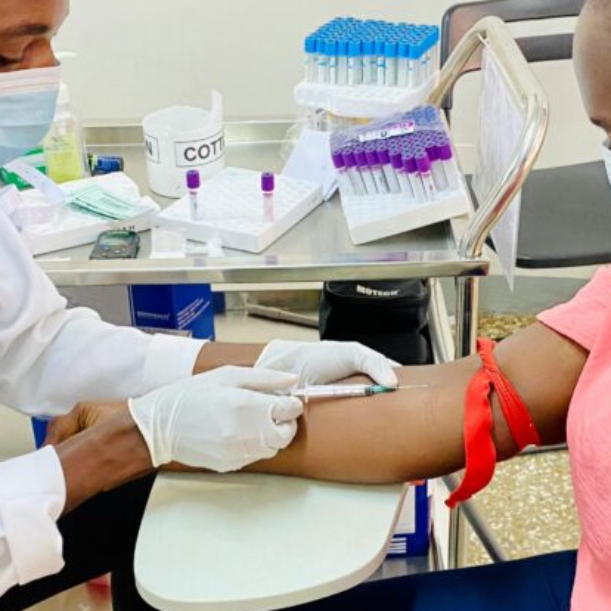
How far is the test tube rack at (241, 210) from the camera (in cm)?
159.8
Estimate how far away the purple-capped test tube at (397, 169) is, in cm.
158.8
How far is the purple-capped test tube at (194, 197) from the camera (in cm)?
161.3
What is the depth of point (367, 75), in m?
1.770
